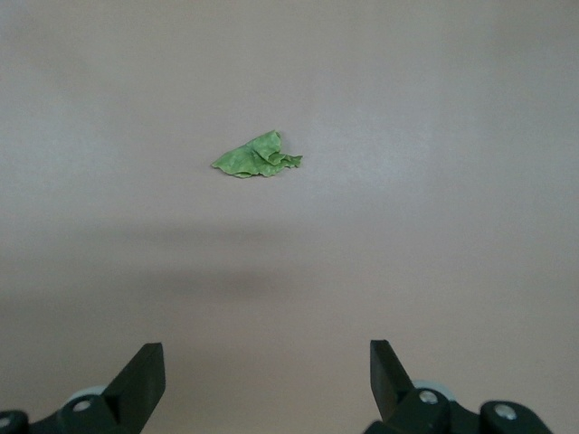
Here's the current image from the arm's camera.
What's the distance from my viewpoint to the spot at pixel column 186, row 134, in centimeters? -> 57.2 cm
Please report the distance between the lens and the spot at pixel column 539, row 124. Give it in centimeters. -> 55.9 cm
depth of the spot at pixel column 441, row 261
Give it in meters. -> 0.584 m
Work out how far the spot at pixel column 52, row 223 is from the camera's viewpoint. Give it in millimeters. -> 590 mm
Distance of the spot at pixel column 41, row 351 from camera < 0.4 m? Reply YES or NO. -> NO
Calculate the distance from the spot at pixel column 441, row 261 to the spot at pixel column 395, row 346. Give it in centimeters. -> 16.5 cm
